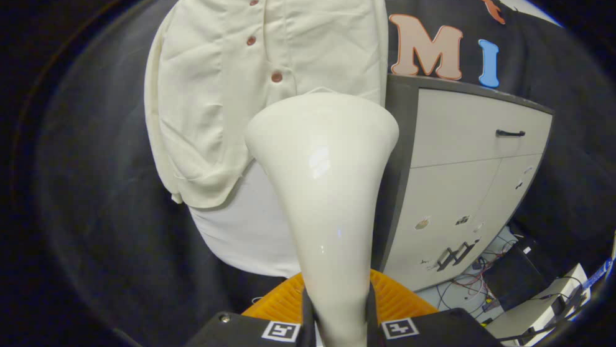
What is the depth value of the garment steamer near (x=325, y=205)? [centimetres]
9.9
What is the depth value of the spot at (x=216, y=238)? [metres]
0.354
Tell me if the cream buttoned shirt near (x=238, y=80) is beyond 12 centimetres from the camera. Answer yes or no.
yes
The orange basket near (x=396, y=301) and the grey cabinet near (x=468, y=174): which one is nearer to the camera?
orange basket
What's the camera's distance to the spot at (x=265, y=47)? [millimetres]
221
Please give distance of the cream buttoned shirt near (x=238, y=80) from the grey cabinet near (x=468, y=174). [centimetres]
42.7
